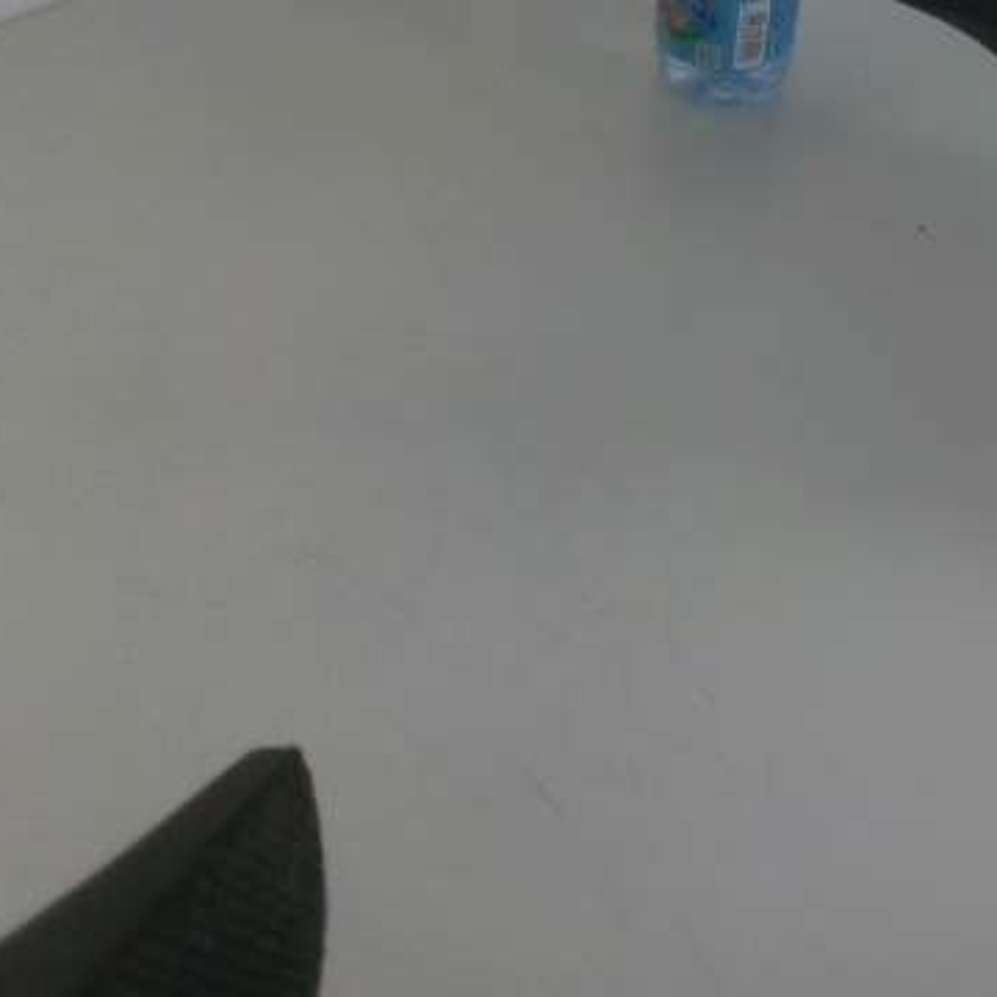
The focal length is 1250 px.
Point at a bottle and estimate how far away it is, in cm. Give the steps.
Pixel: (715, 65)
Edge pixels: (657, 52), (790, 52)
Apparent size = 790 − 657 = 133 px
True size ≈ 5.8 cm
Depth = focal length × true size ÷ apparent size = 1250 × 5.8 ÷ 133 = 54.5 cm
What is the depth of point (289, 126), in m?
0.56
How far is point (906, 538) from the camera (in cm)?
44.5
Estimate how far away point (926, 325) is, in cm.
50.4
